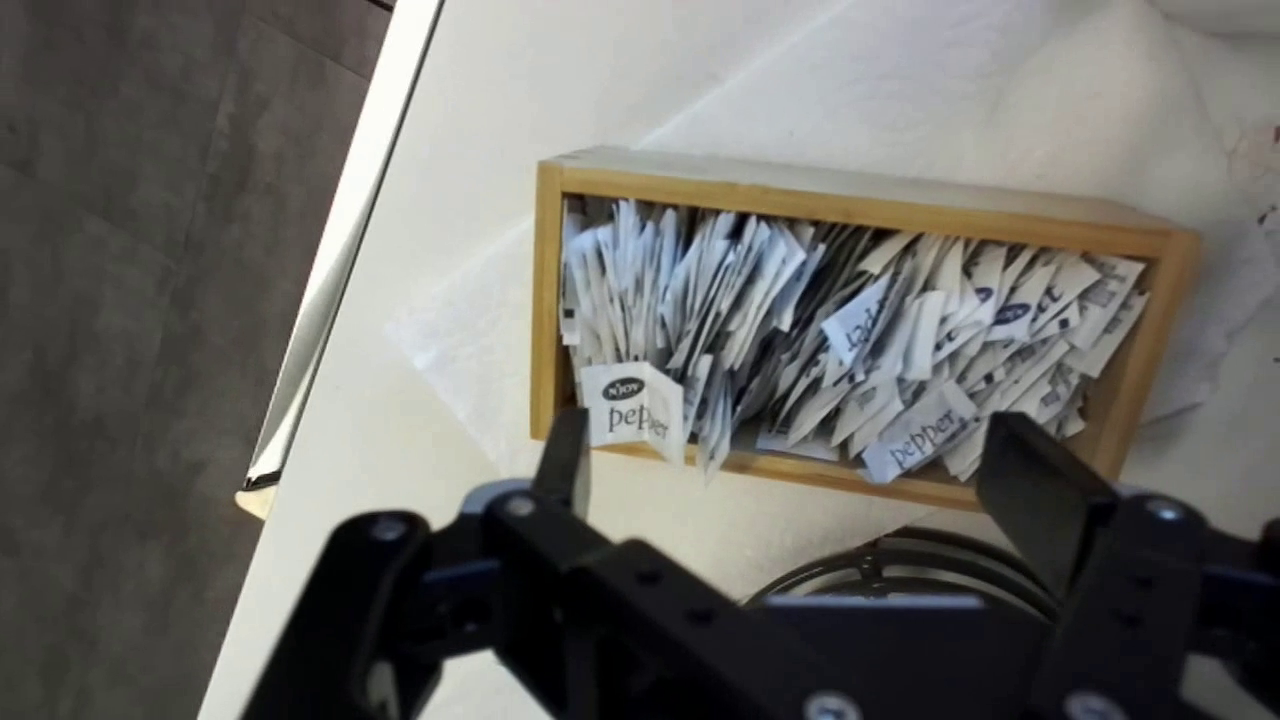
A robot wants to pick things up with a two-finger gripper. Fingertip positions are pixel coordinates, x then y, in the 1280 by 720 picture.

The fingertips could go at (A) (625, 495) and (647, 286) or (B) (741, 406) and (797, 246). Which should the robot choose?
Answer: A

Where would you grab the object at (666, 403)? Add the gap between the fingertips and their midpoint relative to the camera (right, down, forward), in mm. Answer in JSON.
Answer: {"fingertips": [[521, 362], [809, 417]], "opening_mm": 89, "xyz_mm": [5, 8, 220]}

